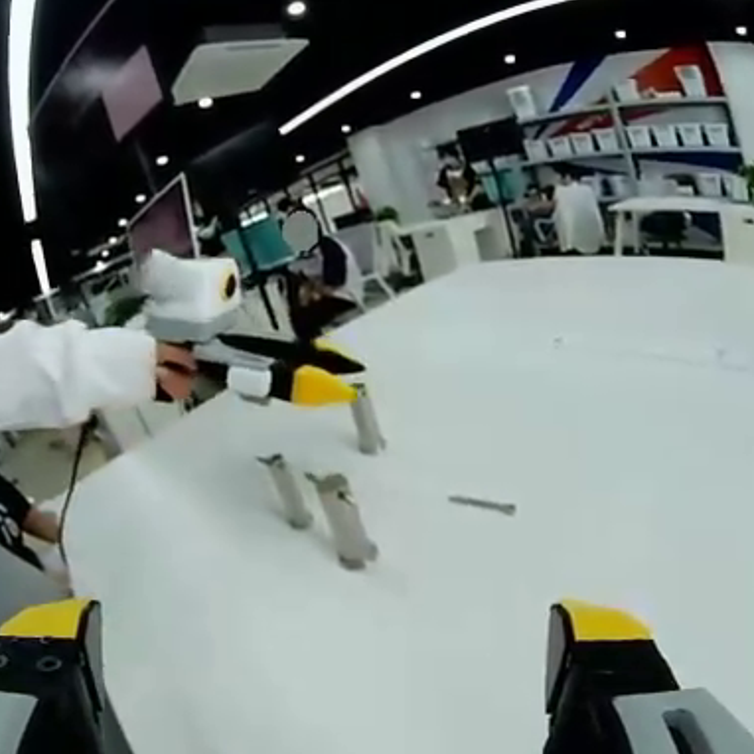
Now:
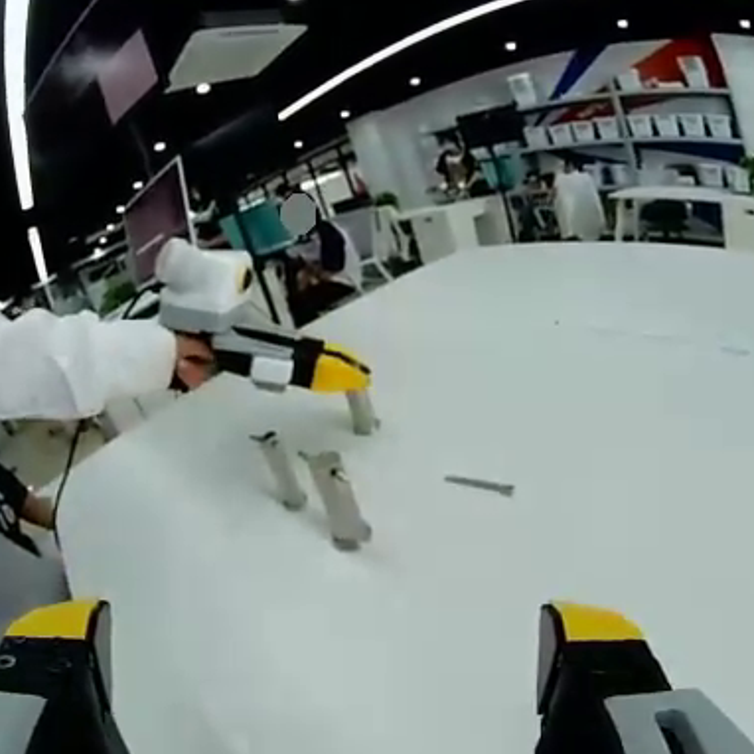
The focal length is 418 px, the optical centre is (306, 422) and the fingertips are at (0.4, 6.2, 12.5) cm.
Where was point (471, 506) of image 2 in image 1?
[475, 525]
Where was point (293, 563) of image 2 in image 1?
[297, 582]
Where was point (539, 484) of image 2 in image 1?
[541, 502]
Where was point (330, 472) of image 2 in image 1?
[337, 495]
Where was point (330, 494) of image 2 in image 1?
[336, 515]
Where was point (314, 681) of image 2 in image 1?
[319, 698]
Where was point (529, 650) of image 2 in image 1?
[538, 652]
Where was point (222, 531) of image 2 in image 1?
[226, 550]
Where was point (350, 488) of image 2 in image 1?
[357, 510]
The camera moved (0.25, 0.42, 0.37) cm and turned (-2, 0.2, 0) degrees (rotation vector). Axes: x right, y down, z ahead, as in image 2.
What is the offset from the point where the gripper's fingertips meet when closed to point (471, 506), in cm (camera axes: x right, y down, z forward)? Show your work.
Match in image 1: (475, 525)
Lens distortion: too large to triangulate
Estimated depth ≈ 25.6 cm
Right of the camera ≈ 10.9 cm
Down from the camera ≈ 5.5 cm
Offset = (right, down, depth) - fingertips = (10.9, 5.5, 25.6) - (0.4, 6.2, 12.5) = (10.5, -0.7, 13.1) cm
Is that point where the fingertips would close? no
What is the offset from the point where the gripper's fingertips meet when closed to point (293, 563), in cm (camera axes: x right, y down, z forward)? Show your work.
Match in image 1: (297, 582)
Lens distortion: small
Without the rotation = (297, 582) rotated by (2, -0.2, 0) degrees = (296, 565)
Parallax in x = 296 - 293 = 3 px, too small to triangulate
Estimated depth ≈ 26.7 cm
Right of the camera ≈ -0.9 cm
Down from the camera ≈ 9.4 cm
Offset = (right, down, depth) - fingertips = (-0.9, 9.4, 26.7) - (0.4, 6.2, 12.5) = (-1.3, 3.2, 14.2) cm
Is that point where the fingertips would close? no
